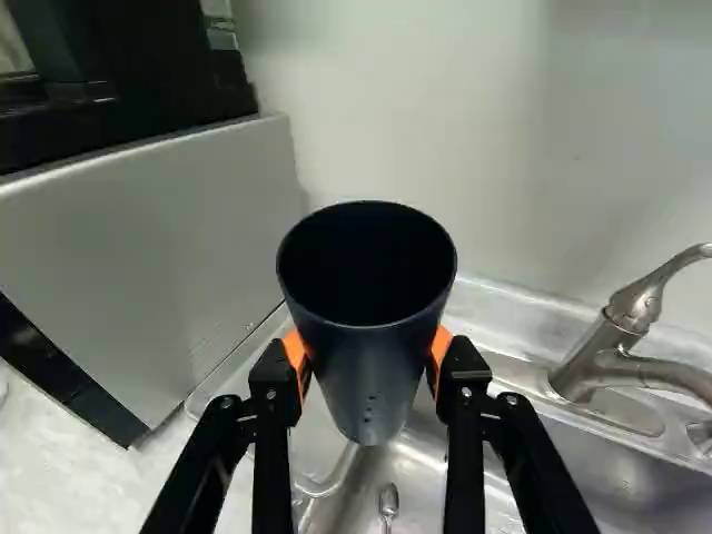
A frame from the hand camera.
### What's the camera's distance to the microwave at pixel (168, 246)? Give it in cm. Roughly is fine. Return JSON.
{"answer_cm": 28}

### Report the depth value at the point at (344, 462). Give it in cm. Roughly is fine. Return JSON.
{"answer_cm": 31}

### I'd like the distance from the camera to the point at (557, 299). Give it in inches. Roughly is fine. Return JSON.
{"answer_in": 17}

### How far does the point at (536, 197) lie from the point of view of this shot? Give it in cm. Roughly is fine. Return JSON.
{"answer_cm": 37}

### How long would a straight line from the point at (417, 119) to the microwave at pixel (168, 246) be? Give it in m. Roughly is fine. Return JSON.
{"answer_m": 0.35}

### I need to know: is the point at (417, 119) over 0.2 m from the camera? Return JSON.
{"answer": true}

